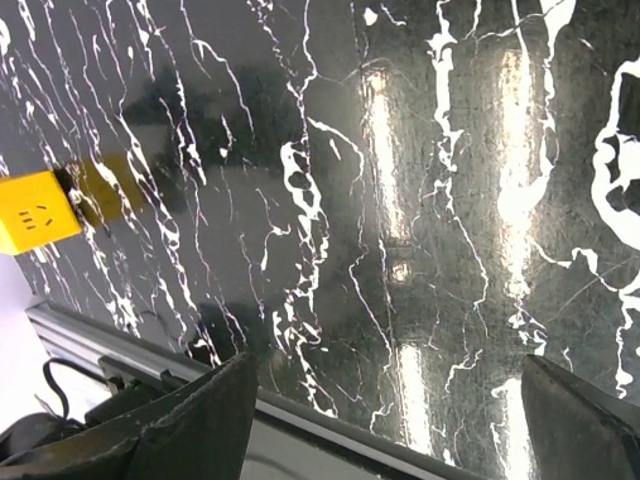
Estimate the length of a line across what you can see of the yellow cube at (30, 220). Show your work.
Actual size: about 5.9 cm
Edge pixels: (16, 178), (39, 246)
Size in the image = sqrt((39 - 16)^2 + (246 - 178)^2) = 72 px
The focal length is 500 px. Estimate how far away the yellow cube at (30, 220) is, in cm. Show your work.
Depth = focal length * actual size / size in the image = 500 * 5.9 / 72 = 41.0 cm
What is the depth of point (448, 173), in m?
0.223
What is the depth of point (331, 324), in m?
0.322
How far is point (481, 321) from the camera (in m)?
0.251
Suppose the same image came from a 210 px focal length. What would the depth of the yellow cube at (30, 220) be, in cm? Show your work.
Depth = focal length * actual size / size in the image = 210 * 5.9 / 72 = 17.2 cm
